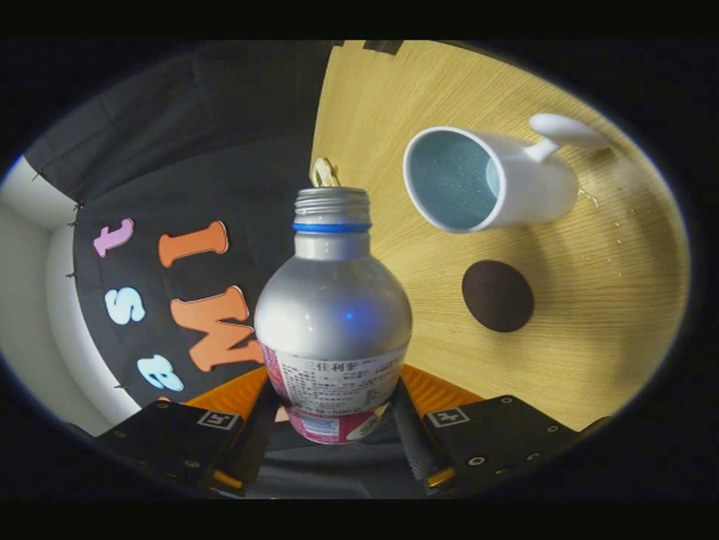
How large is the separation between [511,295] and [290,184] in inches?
25.62

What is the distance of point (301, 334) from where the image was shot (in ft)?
0.243

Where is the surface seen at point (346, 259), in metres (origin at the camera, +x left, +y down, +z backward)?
(0.004, -0.004, -0.084)

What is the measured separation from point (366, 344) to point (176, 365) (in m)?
0.813

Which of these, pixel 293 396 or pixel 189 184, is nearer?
pixel 293 396

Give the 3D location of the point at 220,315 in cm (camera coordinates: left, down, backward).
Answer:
(39.2, 14.7, -60.8)

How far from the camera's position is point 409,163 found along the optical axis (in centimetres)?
11.1

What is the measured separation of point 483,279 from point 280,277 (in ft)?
0.523

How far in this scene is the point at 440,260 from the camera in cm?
22.7

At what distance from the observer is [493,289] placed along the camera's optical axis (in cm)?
17.1

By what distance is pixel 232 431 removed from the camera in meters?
0.056

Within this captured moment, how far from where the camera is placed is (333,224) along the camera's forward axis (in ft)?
0.261

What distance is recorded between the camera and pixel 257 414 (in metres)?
0.077

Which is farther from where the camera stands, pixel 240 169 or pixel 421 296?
pixel 240 169

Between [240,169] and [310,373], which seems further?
[240,169]

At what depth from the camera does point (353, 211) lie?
0.082 metres

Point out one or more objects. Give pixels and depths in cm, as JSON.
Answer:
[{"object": "bottle", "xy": [332, 322], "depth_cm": 7.4}]

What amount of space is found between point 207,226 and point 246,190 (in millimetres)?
160
